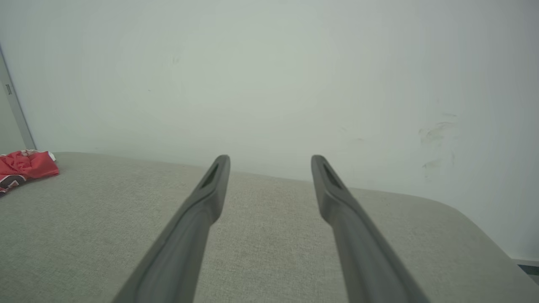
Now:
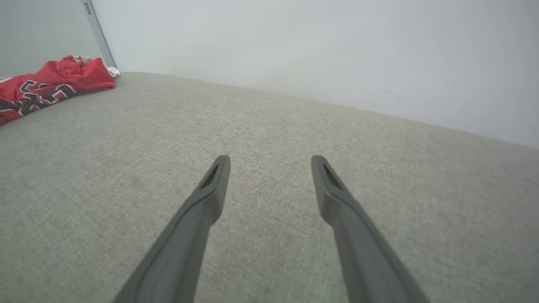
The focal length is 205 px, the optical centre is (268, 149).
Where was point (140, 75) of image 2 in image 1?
[75, 157]
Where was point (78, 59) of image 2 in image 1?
[25, 152]
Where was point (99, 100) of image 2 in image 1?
[50, 187]
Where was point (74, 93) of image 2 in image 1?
[24, 181]
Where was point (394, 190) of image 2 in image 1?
[246, 221]
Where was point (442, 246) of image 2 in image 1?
[258, 241]
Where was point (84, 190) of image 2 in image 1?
[73, 251]
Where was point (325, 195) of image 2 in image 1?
on the gripper
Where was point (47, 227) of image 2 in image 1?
[58, 273]
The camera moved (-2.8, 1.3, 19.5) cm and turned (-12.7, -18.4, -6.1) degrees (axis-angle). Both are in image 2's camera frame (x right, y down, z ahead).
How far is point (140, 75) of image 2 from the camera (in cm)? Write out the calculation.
In image 1: (75, 157)
Lens distortion: too large to triangulate
Depth: about 45.0 cm
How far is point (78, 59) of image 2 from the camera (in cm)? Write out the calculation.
In image 1: (25, 152)
Lens distortion: too large to triangulate
Depth: about 33.7 cm
